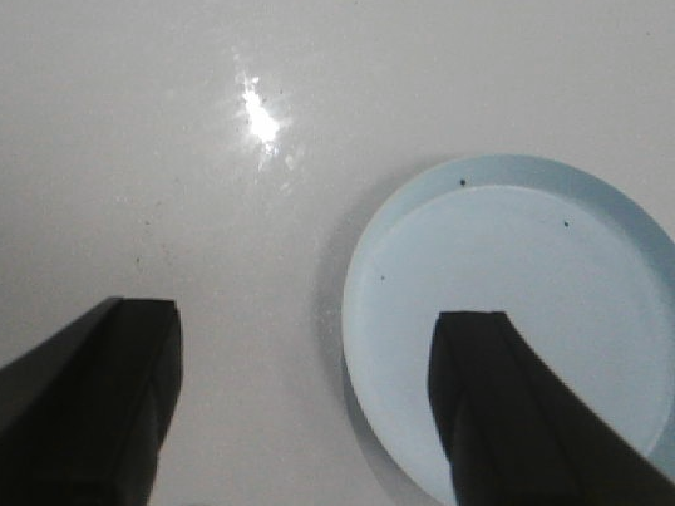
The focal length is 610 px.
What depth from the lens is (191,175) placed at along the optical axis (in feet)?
1.14

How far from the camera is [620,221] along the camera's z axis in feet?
1.17

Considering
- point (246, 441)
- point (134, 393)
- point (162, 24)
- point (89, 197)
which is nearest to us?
point (134, 393)

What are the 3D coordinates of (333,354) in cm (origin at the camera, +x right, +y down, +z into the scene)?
(-0.2, 5.2, 32.2)

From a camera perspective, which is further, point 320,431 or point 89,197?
point 89,197

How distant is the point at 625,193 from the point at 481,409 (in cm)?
30.3

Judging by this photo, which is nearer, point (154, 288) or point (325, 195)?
point (154, 288)

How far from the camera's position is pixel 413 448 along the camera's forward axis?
0.31 metres

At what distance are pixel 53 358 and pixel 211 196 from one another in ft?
0.85

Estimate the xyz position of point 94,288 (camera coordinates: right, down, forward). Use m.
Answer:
(-0.128, 0.018, 0.323)

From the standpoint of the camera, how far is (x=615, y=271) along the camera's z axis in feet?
1.14

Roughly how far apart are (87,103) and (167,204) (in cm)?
8.2

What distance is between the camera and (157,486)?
29.8cm

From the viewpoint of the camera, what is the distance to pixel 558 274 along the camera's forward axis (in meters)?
0.34

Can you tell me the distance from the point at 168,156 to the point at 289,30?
4.44 inches

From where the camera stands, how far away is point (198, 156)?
0.35 m

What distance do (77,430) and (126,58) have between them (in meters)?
0.33

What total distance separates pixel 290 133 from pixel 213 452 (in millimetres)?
178

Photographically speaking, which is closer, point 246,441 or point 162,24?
point 246,441

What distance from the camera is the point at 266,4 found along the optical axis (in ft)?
1.26

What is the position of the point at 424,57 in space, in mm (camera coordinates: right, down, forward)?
(55, -123, 381)

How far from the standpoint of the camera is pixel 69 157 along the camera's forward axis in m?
0.34

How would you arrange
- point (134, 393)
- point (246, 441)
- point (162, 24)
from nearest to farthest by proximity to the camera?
point (134, 393), point (246, 441), point (162, 24)
